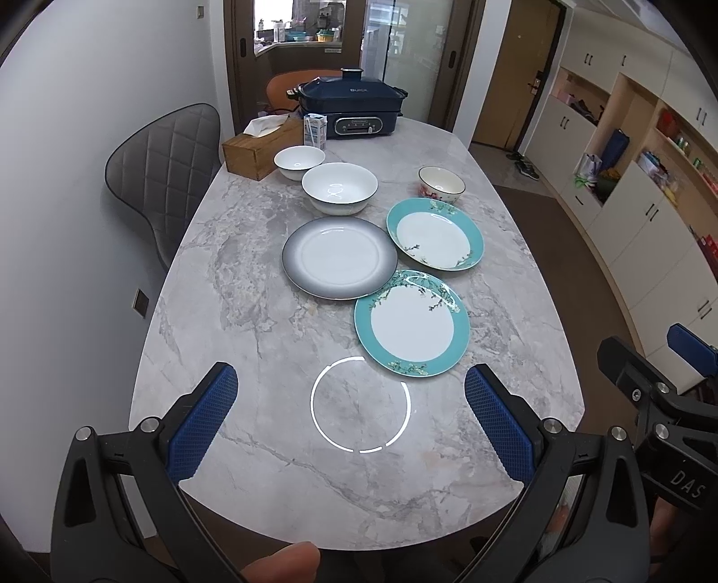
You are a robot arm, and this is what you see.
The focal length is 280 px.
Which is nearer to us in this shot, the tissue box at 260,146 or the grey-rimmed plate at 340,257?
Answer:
The grey-rimmed plate
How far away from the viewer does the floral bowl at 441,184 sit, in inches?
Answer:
23.6 inches
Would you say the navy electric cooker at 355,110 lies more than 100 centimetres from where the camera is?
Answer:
No
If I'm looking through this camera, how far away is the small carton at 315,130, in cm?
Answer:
67.2 centimetres
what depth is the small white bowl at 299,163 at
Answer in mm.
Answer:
625 millimetres
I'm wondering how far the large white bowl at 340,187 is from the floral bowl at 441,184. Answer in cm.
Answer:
24.0 centimetres
